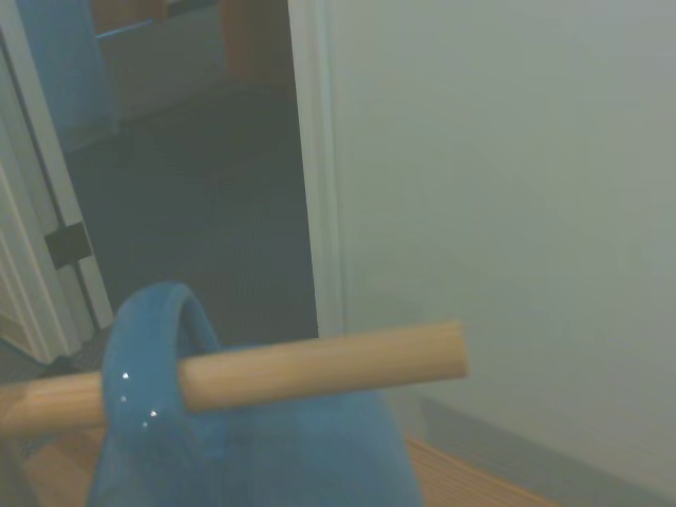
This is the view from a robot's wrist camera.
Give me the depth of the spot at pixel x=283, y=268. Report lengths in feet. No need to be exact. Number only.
6
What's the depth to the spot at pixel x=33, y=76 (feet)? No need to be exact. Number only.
5
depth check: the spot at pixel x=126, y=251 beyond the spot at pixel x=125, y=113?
No
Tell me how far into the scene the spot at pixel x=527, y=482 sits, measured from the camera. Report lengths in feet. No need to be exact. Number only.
3
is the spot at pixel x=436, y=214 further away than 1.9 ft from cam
Yes
